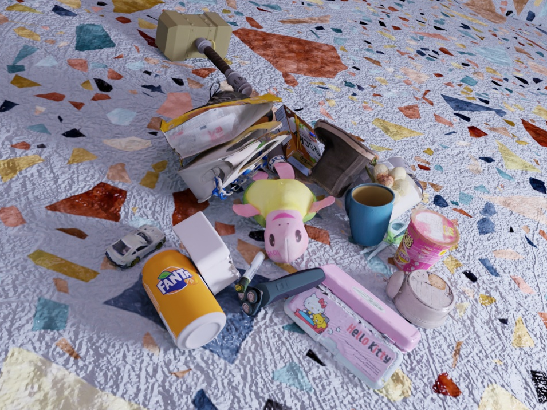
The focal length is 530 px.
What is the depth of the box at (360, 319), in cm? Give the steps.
Endpoints: (288, 297), (390, 377)
Physical size ~ 20.9 cm
Size in the image = sqrt((390 - 288)**2 + (377 - 297)**2) = 130 px
Depth = focal length * physical size / size in the image = 530 * 20.9 / 130 = 85.2 cm
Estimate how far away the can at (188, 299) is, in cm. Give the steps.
Endpoints: (155, 253), (207, 343)
Physical size ~ 15.2 cm
Size in the image = sqrt((207 - 155)**2 + (343 - 253)**2) = 104 px
Depth = focal length * physical size / size in the image = 530 * 15.2 / 104 = 77.5 cm
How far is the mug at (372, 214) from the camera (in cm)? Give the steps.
Endpoints: (369, 183), (369, 246)
Physical size ~ 12.4 cm
Size in the image = 246 - 183 = 63 px
Depth = focal length * physical size / size in the image = 530 * 12.4 / 63 = 104.3 cm
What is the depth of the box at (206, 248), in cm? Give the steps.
Endpoints: (187, 218), (228, 285)
Physical size ~ 12.4 cm
Size in the image = sqrt((228 - 187)**2 + (285 - 218)**2) = 79 px
Depth = focal length * physical size / size in the image = 530 * 12.4 / 79 = 83.2 cm
